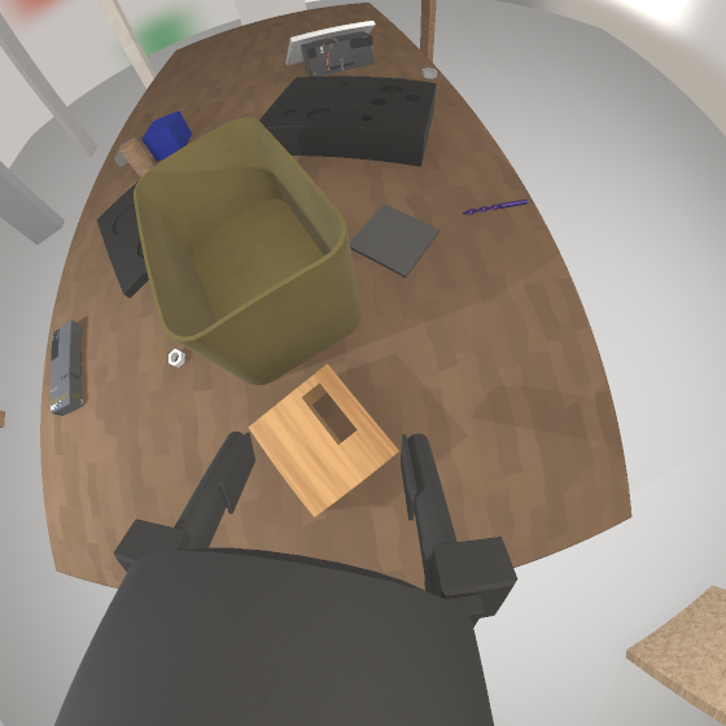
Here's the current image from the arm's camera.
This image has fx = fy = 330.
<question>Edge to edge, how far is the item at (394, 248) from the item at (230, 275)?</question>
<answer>0.018m</answer>
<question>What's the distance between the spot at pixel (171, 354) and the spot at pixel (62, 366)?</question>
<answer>0.145m</answer>
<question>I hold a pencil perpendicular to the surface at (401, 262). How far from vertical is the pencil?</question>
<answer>0 deg</answer>
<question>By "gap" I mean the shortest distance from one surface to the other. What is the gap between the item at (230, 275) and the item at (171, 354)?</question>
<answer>0.036m</answer>
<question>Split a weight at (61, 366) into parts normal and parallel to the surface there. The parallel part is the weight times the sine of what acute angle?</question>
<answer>0 deg</answer>
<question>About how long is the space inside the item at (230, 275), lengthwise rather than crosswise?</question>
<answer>0.162m</answer>
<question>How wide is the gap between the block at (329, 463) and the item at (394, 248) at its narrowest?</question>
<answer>0.092m</answer>
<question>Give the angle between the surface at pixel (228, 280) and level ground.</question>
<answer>0 deg</answer>
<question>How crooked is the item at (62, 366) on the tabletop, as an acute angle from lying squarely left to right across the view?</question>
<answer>72 deg</answer>
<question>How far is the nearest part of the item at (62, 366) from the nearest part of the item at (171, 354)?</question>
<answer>0.124m</answer>
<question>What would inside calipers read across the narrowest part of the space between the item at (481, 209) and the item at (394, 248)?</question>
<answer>0.032m</answer>
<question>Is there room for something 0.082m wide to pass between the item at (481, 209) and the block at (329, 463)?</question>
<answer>yes</answer>
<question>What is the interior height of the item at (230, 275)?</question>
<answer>0.095m</answer>
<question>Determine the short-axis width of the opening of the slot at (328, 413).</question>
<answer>0.014m</answer>
